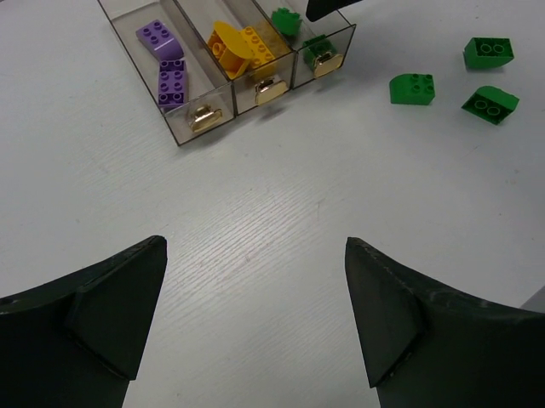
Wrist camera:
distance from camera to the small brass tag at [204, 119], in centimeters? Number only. 36.5
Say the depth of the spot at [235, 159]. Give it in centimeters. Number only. 38.9
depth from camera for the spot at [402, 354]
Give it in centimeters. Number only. 8.7
